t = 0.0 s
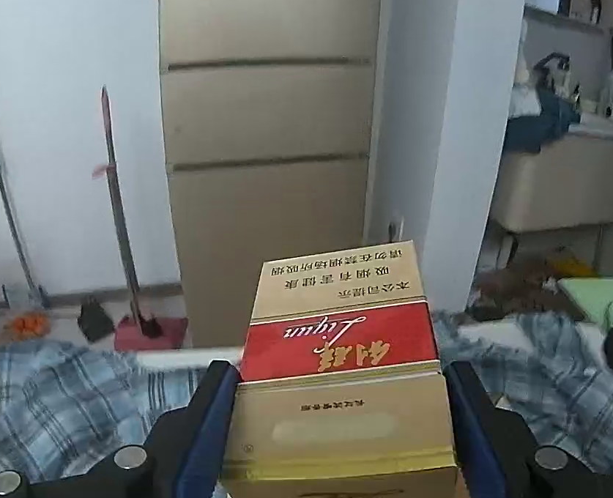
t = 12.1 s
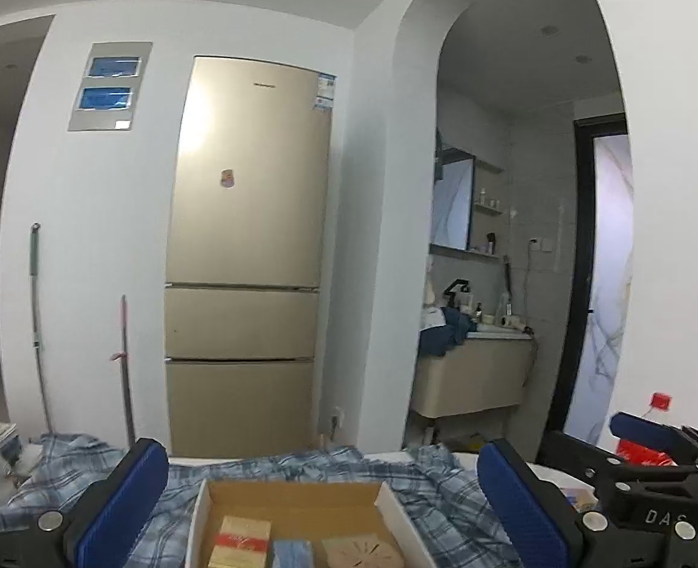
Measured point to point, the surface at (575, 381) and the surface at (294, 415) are 158 centimeters apart.
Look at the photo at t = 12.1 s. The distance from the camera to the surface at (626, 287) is 157 centimeters.
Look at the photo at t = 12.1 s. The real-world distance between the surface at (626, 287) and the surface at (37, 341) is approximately 292 centimeters.
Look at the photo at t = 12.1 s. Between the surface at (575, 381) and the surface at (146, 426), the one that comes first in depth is the surface at (146, 426).
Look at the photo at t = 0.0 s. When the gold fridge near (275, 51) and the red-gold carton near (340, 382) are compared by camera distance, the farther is the gold fridge.
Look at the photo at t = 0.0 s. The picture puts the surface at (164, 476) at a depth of 7 centimeters.
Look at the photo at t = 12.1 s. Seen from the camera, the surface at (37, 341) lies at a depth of 124 centimeters.
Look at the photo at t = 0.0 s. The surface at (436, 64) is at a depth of 123 centimeters.
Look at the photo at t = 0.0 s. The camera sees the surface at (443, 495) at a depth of 9 centimeters.
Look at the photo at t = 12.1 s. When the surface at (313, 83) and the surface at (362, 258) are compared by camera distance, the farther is the surface at (362, 258).
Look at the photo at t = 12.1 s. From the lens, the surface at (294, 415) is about 128 centimeters away.
